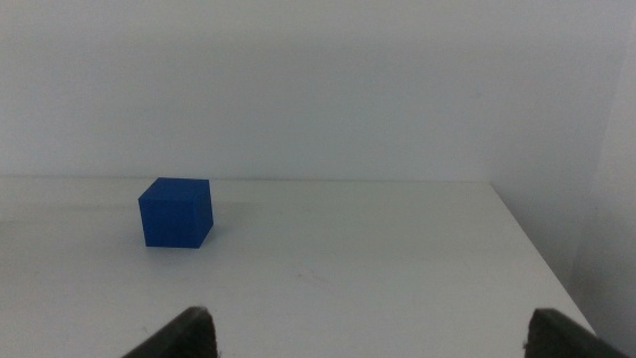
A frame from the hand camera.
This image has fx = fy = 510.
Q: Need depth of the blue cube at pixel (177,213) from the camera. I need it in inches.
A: 18.9 in
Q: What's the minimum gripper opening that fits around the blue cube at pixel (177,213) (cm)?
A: 7.0 cm
